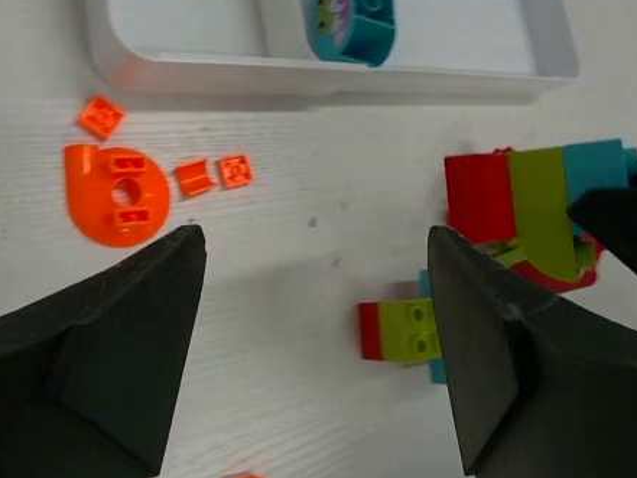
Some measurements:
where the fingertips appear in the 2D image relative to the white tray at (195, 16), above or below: below
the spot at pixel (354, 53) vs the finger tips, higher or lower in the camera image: higher
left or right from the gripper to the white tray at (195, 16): left
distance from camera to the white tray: 30 cm
